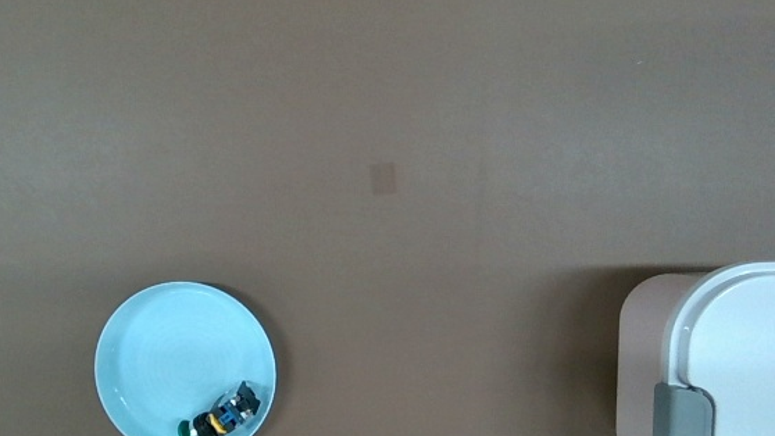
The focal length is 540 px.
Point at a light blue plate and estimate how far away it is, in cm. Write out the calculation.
Pixel: (181, 343)
Edges: (95, 371), (275, 371)
Apparent size = 275 - 95 = 180 px
Actual size ≈ 18.3 cm
Depth = focal length × actual size / apparent size = 540 × 18.3 / 180 = 54.9 cm
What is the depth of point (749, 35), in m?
0.496
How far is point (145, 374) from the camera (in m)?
0.554
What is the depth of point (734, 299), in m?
0.371
